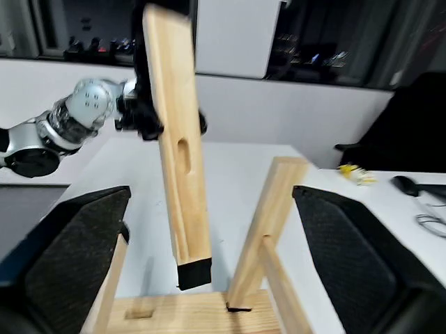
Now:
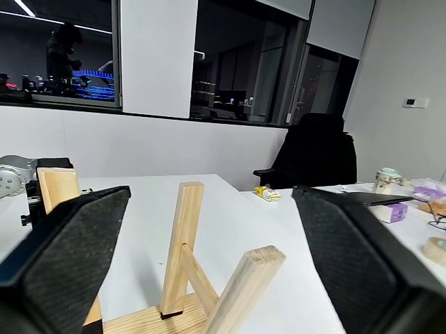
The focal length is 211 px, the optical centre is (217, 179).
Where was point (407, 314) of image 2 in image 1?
on the gripper
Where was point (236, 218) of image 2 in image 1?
hidden
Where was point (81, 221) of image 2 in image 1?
on the gripper
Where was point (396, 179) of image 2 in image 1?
out of view
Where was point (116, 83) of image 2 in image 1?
hidden
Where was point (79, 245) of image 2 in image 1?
on the gripper
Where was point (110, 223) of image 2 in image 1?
on the gripper
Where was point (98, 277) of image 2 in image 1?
on the gripper
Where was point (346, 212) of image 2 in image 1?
on the gripper
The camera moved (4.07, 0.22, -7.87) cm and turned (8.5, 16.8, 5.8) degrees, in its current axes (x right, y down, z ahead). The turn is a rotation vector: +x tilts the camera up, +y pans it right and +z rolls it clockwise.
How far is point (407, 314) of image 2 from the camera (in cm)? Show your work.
In image 1: it moves with the camera, so can't triangulate
Depth by eye ≈ 4.6 cm
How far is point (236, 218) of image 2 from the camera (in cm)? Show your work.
In image 1: hidden, so can't triangulate
Depth by eye ≈ 71.0 cm
